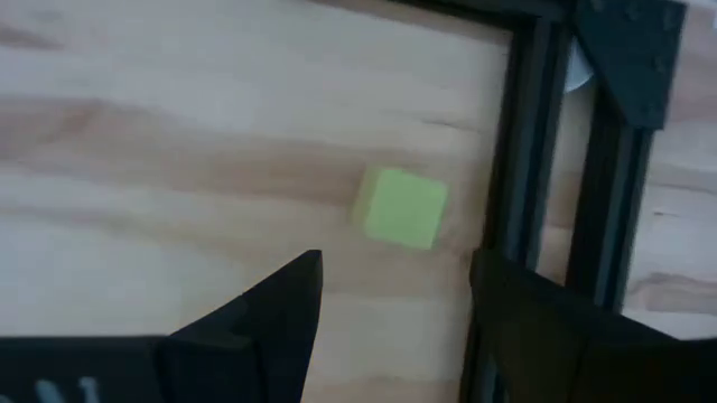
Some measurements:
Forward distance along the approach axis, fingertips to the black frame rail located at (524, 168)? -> 0.066 meters
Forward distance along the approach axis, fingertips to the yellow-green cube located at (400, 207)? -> 0.041 meters
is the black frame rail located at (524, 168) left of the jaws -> no
